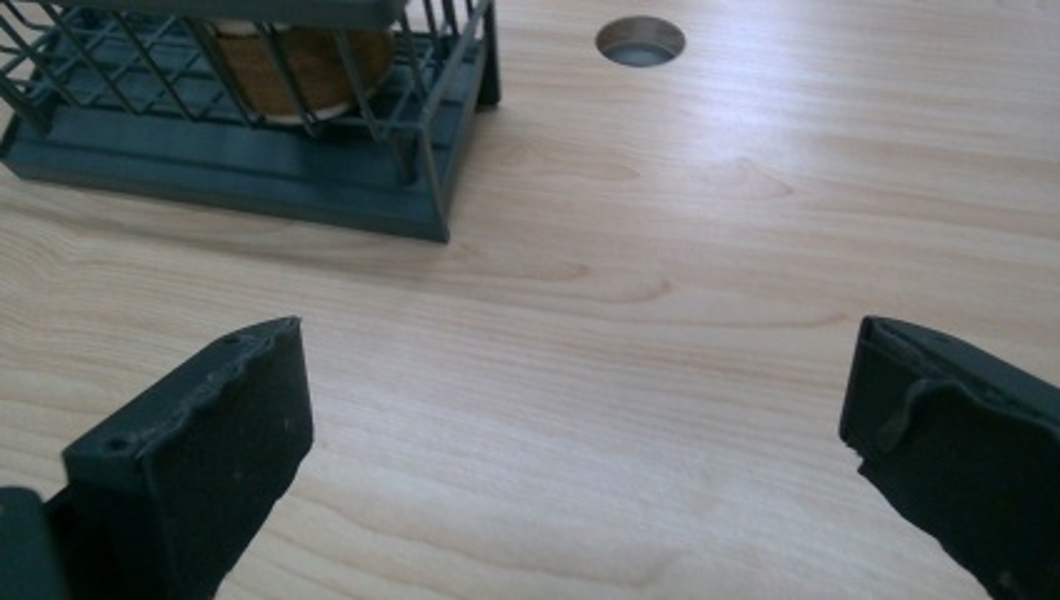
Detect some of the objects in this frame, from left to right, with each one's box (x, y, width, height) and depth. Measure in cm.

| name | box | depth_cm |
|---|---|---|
| dark green dish rack | [0, 0, 500, 240] | 25.9 |
| brown wooden bowl | [215, 28, 180, 94] | 18.4 |

